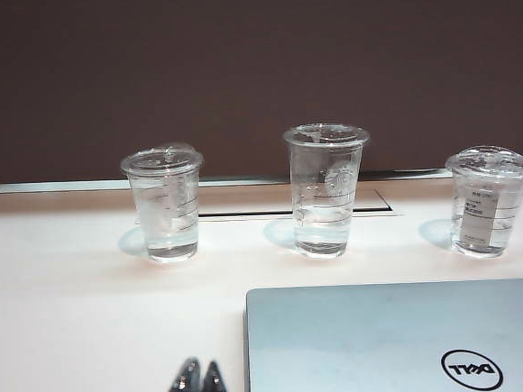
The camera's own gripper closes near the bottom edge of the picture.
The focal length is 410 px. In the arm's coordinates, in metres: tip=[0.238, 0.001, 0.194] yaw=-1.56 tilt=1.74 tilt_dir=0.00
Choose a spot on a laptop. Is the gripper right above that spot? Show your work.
Laptop: pixel (408, 354)
Spot straight below the gripper: below the image
Offset right in the image ≈ 0.128 m
Offset up in the image ≈ 0.189 m
Image right, in the arm's axes = (cos(yaw), sin(yaw)) = (cos(-1.56), sin(-1.56)) = (0.011, -1.000)
Image up, in the arm's axes = (-sin(yaw), cos(yaw)) = (1.000, 0.011)
Move = offset right * image right + offset up * image up = 0.128 * (0.011, -1.000) + 0.189 * (1.000, 0.011) = (0.190, -0.126) m
Goal = tip + move = (0.238, 0.001) + (0.190, -0.126) = (0.428, -0.125) m
Distance to move = sqrt(0.190^2 + (-0.126)^2) = 0.228 m
Lined up (within 0.02 m)? 0.228 >= 0.02, so no
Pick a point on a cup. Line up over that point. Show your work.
Cup: pixel (325, 151)
Spot straight below the gripper: below the image
Offset right in the image ≈ 0.094 m
Offset up in the image ≈ 0.355 m
Image right, in the arm's axes = (cos(yaw), sin(yaw)) = (cos(-1.56), sin(-1.56)) = (0.011, -1.000)
Image up, in the arm's axes = (-sin(yaw), cos(yaw)) = (1.000, 0.011)
Move = offset right * image right + offset up * image up = 0.094 * (0.011, -1.000) + 0.355 * (1.000, 0.011) = (0.356, -0.090) m
Goal = tip + move = (0.238, 0.001) + (0.356, -0.090) = (0.594, -0.089) m
Distance to move = sqrt(0.356^2 + (-0.090)^2) = 0.367 m
Already lined up (within 0.02 m)? 0.367 >= 0.02, so no
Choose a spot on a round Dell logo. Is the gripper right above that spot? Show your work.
Round Dell logo: pixel (467, 368)
Spot straight below the gripper: below the image
Offset right in the image ≈ 0.166 m
Offset up in the image ≈ 0.173 m
Image right, in the arm's axes = (cos(yaw), sin(yaw)) = (cos(-1.56), sin(-1.56)) = (0.011, -1.000)
Image up, in the arm's axes = (-sin(yaw), cos(yaw)) = (1.000, 0.011)
Move = offset right * image right + offset up * image up = 0.166 * (0.011, -1.000) + 0.173 * (1.000, 0.011) = (0.175, -0.164) m
Goal = tip + move = (0.238, 0.001) + (0.175, -0.164) = (0.413, -0.163) m
Distance to move = sqrt(0.175^2 + (-0.164)^2) = 0.240 m
Lined up (within 0.02 m)? 0.240 >= 0.02, so no
